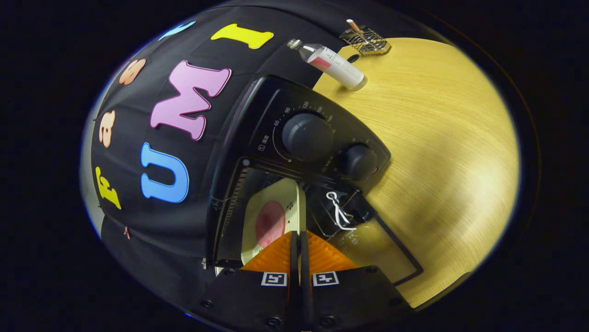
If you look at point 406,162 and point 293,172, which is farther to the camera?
point 406,162

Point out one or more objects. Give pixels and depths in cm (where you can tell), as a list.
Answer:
- cream plate (257, 210)
- bottle (332, 62): 21.2 cm
- oven door (386, 249): 15.0 cm
- toaster oven (275, 138): 10.2 cm
- wooden table (441, 152)

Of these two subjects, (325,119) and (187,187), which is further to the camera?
(187,187)

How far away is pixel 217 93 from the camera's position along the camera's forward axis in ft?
1.545

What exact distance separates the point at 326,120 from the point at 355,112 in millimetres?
215

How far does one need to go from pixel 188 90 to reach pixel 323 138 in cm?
68.1

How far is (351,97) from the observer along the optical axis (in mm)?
291

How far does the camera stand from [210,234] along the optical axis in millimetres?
136

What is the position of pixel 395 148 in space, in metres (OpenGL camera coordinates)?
(0.143, 0.041, -0.187)

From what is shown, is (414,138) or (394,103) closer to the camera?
(414,138)

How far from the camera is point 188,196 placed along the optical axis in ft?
2.024

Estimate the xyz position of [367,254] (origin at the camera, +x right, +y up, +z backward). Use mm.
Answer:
(100, -136, -170)

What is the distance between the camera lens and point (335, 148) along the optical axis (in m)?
0.126

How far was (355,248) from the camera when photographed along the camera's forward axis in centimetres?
19.1

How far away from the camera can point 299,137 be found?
9.6 cm

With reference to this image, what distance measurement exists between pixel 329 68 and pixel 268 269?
1.165 feet

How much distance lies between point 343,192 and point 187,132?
66.7cm

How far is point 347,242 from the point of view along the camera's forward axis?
206 mm
